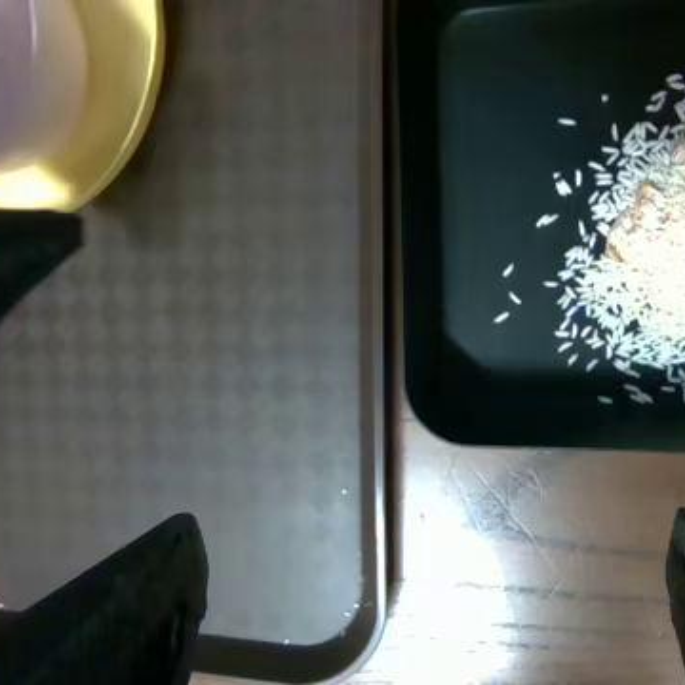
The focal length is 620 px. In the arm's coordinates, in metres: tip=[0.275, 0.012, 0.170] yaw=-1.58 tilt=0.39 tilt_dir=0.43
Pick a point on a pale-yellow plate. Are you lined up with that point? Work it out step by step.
Pale-yellow plate: pixel (56, 183)
Where the gripper would land: (498, 388)
Offset right in the image ≈ -0.210 m
Offset up in the image ≈ 0.094 m
Image right, in the arm's axes = (cos(yaw), sin(yaw)) = (cos(-1.58), sin(-1.58)) = (-0.009, -1.000)
Image up, in the arm's axes = (-sin(yaw), cos(yaw)) = (1.000, -0.009)
Move = offset right * image right + offset up * image up = -0.210 * (-0.009, -1.000) + 0.094 * (1.000, -0.009) = (0.096, 0.209) m
New position = tip + move = (0.275, 0.012) + (0.096, 0.209) = (0.371, 0.221) m
Distance to move = sqrt(0.096^2 + 0.209^2) = 0.230 m
Lined up (within 0.02 m)? 0.230 >= 0.02, so no
